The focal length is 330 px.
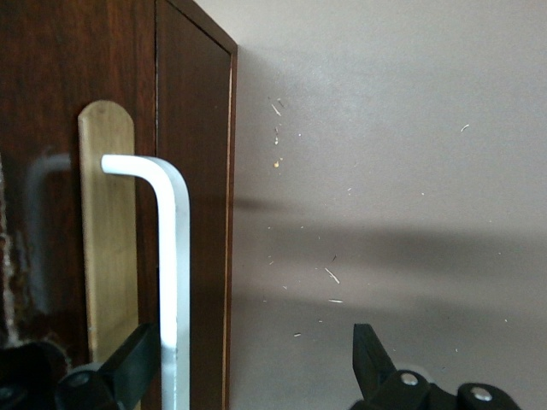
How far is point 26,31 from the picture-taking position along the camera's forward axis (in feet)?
0.315

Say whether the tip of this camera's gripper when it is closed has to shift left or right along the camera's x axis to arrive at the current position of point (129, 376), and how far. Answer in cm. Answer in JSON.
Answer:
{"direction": "left", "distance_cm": 4.5}

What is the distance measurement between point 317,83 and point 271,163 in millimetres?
72

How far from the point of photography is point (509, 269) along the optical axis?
9.65 inches

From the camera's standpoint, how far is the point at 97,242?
0.124 m

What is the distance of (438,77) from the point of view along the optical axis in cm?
23.7

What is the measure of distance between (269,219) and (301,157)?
0.191ft

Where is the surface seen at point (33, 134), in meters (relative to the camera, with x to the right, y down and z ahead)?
(-0.074, -0.023, 0.100)

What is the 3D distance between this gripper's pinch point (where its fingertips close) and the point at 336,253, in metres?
0.126

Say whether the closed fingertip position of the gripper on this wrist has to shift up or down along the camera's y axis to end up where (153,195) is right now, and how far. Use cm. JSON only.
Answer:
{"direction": "up", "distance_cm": 6.9}

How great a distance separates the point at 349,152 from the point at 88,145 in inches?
7.44

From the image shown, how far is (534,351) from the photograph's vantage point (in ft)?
0.819

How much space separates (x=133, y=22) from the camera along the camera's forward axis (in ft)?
0.463

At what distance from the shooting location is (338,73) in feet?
0.827

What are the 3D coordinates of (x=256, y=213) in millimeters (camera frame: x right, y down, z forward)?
(-16, 4, 282)

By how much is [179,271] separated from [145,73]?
9.3cm

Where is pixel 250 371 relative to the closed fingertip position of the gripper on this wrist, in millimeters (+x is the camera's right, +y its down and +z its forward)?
(-13, 88, 141)

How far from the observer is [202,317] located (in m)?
0.241

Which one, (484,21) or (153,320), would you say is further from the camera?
(484,21)

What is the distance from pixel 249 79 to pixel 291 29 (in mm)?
49

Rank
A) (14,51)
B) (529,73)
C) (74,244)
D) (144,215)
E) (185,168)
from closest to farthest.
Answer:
(14,51) < (74,244) < (144,215) < (185,168) < (529,73)

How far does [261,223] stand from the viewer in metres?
0.282

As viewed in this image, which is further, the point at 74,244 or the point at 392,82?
the point at 392,82

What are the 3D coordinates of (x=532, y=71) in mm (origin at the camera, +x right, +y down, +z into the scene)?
(175, -94, 224)

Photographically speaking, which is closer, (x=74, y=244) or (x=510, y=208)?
(x=74, y=244)

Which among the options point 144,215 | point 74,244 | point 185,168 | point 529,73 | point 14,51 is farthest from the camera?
point 529,73

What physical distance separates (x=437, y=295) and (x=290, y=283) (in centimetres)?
11.8
